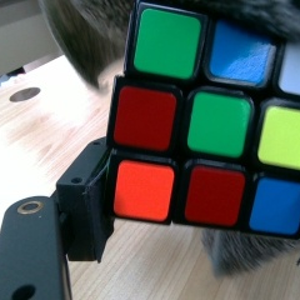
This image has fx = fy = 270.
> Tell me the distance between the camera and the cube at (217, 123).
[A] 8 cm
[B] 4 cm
A
